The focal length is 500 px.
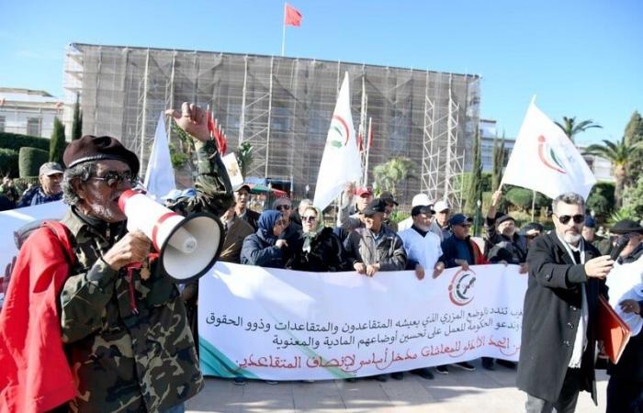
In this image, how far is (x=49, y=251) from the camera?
60.6 inches

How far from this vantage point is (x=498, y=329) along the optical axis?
5402mm

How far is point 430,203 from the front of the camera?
546 cm

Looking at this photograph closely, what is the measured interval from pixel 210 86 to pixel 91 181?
3792cm

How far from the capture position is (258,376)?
441 cm

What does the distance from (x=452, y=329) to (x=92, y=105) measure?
37680mm

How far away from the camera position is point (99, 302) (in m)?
1.49

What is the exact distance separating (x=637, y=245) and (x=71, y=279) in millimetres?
4913

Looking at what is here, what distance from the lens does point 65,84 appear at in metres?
40.3

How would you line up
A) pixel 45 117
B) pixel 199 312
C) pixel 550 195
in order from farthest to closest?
pixel 45 117, pixel 550 195, pixel 199 312

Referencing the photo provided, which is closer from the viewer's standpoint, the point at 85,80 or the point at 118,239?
the point at 118,239

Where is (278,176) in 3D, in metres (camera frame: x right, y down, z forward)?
(-3.24, -2.26, 37.69)

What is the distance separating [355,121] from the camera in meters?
38.6

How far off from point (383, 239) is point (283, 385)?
64.3 inches

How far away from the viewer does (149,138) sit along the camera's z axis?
3612 centimetres

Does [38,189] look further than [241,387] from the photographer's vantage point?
Yes

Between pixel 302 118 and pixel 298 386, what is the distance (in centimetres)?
3444

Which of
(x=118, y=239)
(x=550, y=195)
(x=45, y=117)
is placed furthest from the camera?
(x=45, y=117)

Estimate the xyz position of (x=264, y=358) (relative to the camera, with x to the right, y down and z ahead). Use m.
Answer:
(-0.51, 1.34, 4.39)

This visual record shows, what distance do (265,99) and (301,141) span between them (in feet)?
13.8

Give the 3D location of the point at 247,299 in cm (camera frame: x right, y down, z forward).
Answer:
(-65, 81, 435)

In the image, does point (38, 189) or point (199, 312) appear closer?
point (199, 312)

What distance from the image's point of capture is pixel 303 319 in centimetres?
443
